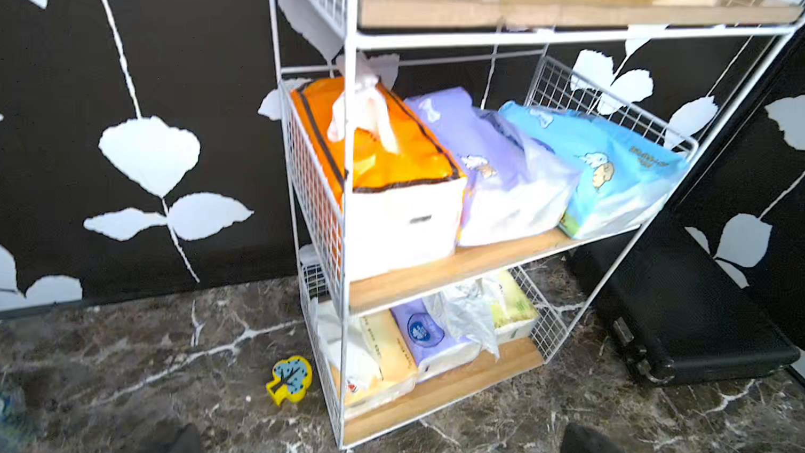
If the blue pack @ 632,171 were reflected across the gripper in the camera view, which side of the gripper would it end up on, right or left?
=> left
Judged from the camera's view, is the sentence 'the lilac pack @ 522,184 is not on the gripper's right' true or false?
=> false
